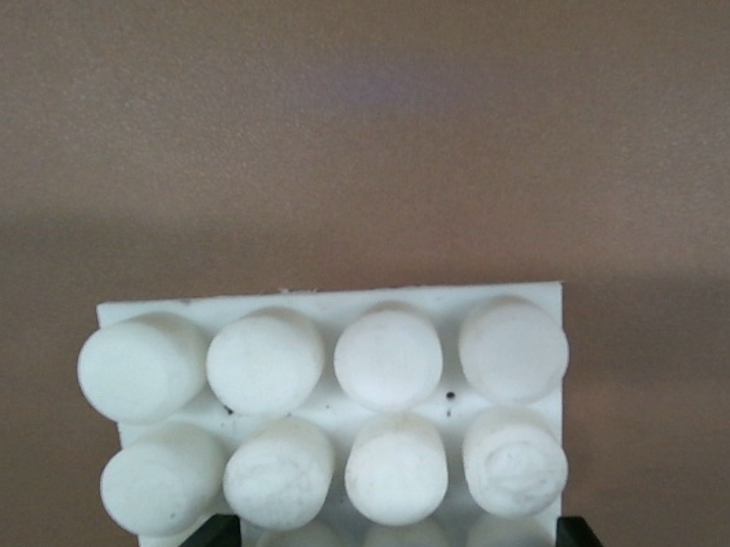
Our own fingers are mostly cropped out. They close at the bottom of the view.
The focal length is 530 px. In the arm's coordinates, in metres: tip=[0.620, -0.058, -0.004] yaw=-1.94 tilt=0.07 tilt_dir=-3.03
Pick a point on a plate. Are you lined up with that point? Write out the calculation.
Plate: pixel (340, 409)
Going straight down, the gripper lands at: (403, 521)
Gap right in the picture ≈ -0.017 m
Gap up in the picture ≈ 0.038 m
Picture right, in the arm's axes = (cos(yaw), sin(yaw)) = (cos(-1.94), sin(-1.94)) = (-0.361, -0.933)
Picture up, in the arm's axes = (-sin(yaw), cos(yaw)) = (0.933, -0.361)
Move = gap right × picture right + gap up × picture up = -0.017 × (-0.361, -0.933) + 0.038 × (0.933, -0.361) = (0.042, 0.002) m
New position = tip + move = (0.620, -0.058) + (0.042, 0.002) = (0.662, -0.056) m
Distance to move = √(0.042² + 0.002²) = 0.042 m
Lined up (within 0.02 m)? 0.042 ≥ 0.02, so no
